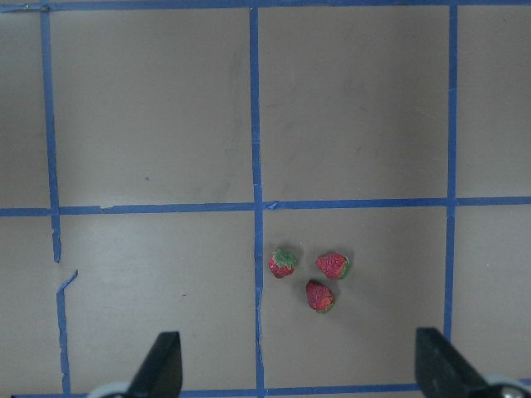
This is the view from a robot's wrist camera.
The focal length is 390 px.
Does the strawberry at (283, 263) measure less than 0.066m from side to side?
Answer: Yep
